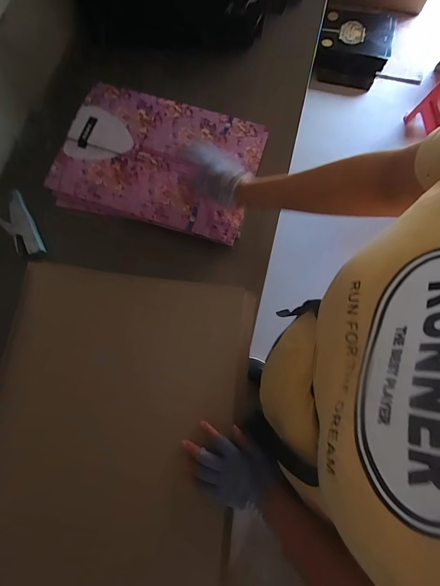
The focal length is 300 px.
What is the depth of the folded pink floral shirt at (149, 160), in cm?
62.8
